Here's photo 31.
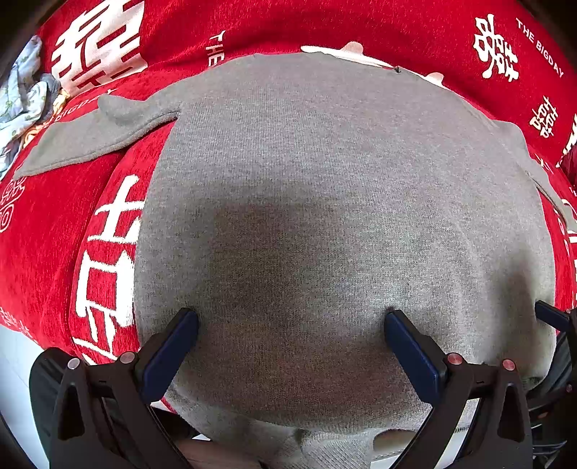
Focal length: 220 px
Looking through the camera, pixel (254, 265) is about one hundred seventeen millimetres away.
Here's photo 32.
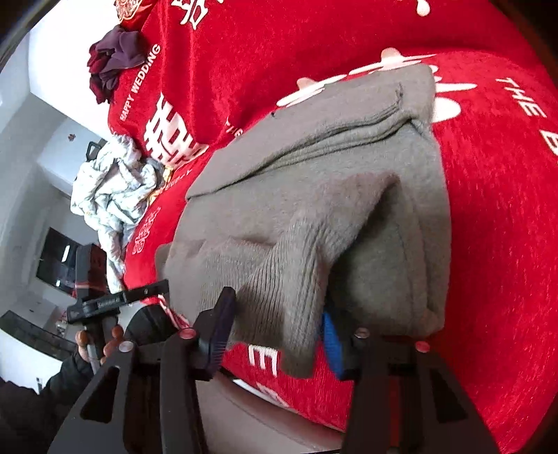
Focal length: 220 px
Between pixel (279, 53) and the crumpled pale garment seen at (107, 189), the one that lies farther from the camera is the crumpled pale garment seen at (107, 189).
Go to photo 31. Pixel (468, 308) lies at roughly one hundred fourteen millimetres from the camera.
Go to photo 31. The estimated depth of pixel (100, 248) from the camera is one hundred twenty-one millimetres.
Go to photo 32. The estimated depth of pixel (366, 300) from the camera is one hundred nine millimetres.
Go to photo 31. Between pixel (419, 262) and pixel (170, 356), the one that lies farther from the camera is pixel (419, 262).
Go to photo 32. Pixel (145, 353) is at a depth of sixty-four millimetres.
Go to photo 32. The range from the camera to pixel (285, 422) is one hundred seventy-five millimetres.
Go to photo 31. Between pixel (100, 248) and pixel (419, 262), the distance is two hundred twenty-two millimetres.
